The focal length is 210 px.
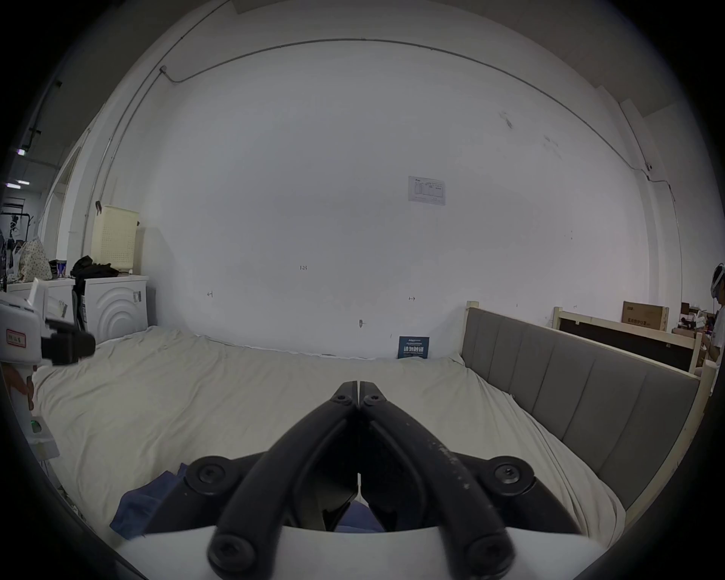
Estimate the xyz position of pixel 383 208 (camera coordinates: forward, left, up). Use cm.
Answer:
(113.2, -11.5, 45.8)

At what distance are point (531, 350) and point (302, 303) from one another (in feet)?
3.551

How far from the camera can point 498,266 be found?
1.154 meters

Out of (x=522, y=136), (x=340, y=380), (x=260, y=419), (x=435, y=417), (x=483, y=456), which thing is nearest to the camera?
(x=483, y=456)

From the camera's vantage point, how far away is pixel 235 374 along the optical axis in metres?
0.715

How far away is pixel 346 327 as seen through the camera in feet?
3.818

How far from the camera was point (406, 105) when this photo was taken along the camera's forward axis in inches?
42.70

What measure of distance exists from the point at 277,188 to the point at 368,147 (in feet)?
1.955

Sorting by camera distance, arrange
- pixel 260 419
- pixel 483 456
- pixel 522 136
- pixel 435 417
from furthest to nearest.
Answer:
pixel 522 136 → pixel 435 417 → pixel 260 419 → pixel 483 456

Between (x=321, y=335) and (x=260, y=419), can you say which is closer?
(x=260, y=419)

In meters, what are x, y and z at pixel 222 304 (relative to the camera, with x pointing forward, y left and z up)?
(1.148, 0.870, -0.088)

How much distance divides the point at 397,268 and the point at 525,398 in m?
0.870

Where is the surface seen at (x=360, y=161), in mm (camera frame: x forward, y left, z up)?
(1112, 14, 758)

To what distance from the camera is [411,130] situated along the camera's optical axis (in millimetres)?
1100

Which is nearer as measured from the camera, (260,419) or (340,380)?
(260,419)

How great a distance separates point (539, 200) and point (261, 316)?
6.696 ft

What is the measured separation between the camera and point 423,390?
0.739 metres

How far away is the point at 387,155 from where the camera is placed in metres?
1.111

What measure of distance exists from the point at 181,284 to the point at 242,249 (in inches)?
22.93

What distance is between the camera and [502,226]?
1141 mm

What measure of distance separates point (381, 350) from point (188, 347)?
41.76 inches

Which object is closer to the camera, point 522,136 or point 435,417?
point 435,417

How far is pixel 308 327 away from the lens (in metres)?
1.160
